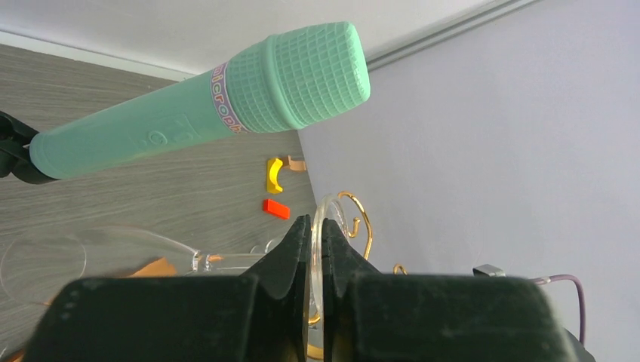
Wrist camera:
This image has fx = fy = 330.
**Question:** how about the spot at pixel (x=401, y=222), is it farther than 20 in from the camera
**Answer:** Yes

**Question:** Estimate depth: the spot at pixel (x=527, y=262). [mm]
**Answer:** Around 723 mm

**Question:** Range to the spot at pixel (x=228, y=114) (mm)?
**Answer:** Around 153 mm

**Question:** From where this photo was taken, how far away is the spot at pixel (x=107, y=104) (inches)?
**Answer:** Around 17.6 in

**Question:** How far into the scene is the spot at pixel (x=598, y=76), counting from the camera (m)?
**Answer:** Around 0.631 m

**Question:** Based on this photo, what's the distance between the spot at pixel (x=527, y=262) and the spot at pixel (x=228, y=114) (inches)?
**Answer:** Around 31.2 in

